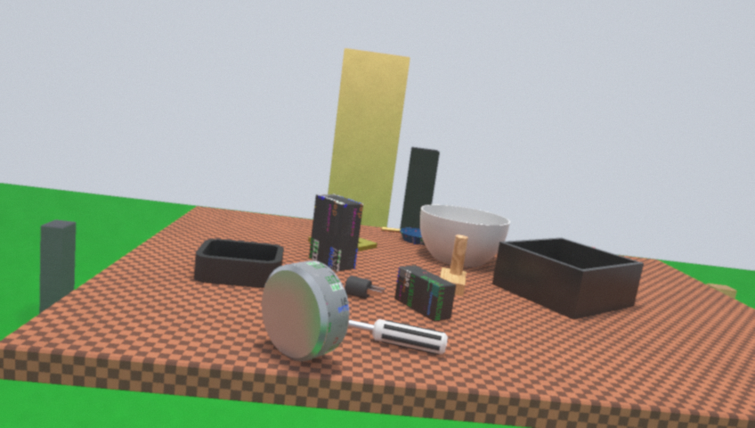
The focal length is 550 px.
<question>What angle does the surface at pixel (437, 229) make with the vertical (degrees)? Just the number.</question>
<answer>7</answer>
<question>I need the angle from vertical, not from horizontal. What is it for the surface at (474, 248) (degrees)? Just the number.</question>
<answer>19</answer>
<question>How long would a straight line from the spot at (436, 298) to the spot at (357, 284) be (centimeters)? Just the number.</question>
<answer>10.0</answer>
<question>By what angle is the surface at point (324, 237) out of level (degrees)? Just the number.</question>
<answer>90</answer>
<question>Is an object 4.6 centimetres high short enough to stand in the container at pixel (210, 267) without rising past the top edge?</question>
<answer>Nope.</answer>
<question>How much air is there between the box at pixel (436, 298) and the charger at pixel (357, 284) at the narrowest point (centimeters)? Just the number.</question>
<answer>1.6</answer>
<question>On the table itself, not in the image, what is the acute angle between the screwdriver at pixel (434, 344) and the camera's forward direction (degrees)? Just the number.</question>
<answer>78</answer>
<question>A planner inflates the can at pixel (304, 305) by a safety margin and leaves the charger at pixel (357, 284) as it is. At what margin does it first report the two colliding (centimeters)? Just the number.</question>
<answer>13.9</answer>
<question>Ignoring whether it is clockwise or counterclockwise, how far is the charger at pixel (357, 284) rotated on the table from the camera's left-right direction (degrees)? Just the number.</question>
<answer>19</answer>
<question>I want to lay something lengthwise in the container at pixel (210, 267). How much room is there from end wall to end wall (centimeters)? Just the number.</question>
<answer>8.6</answer>
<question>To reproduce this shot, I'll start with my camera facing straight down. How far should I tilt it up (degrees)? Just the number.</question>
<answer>79</answer>
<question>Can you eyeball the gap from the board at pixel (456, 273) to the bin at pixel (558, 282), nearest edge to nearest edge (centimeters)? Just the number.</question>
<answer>4.2</answer>
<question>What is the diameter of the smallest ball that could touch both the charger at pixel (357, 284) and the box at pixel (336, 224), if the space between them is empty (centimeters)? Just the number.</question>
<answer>7.4</answer>
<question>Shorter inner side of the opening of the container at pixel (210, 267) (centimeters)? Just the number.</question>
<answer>7.3</answer>
